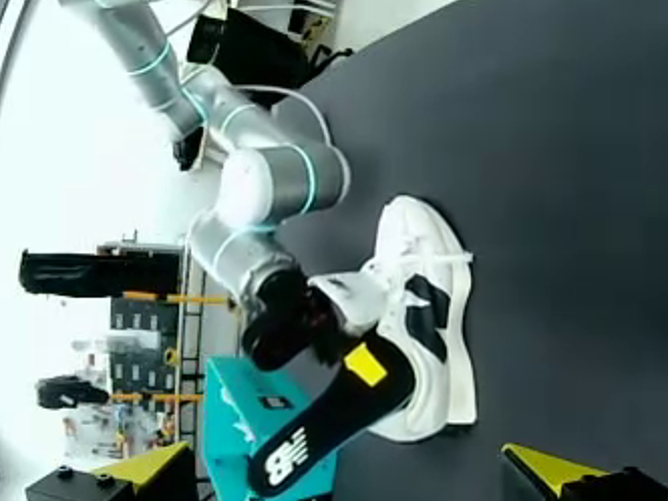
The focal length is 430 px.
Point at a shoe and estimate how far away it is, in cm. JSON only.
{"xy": [421, 270], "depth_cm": 47.8}
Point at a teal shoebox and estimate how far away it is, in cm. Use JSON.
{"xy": [252, 403], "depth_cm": 74.7}
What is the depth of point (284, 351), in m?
0.49
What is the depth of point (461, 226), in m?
0.48
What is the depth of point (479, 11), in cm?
45.3
